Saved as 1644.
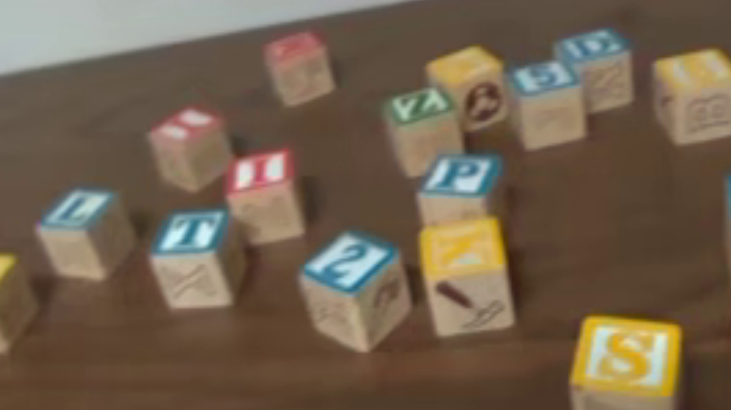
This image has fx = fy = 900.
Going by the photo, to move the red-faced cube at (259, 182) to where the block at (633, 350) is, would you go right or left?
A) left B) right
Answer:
B) right
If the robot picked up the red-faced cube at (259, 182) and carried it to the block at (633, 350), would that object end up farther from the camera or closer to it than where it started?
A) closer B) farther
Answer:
A) closer
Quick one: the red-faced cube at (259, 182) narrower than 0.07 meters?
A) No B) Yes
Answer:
B) Yes
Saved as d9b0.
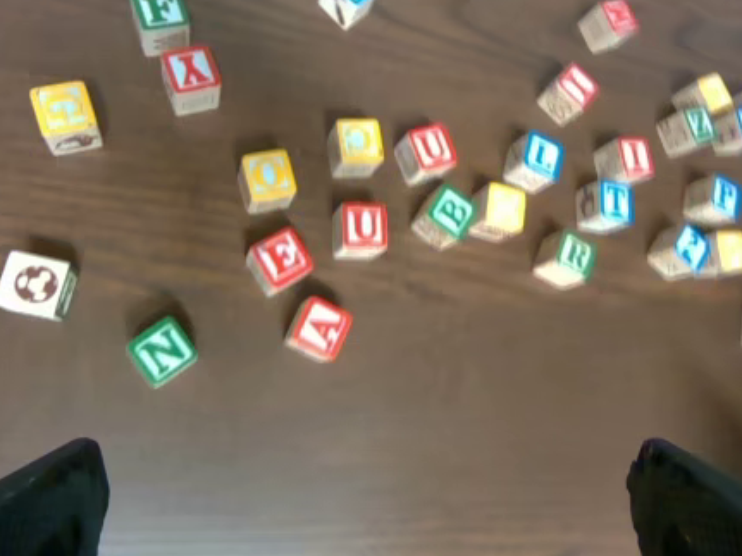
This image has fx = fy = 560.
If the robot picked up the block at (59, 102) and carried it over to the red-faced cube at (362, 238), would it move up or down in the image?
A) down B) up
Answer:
A) down
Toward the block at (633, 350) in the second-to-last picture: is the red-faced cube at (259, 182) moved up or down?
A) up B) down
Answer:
B) down
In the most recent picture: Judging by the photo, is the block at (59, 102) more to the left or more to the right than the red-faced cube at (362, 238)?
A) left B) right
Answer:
A) left
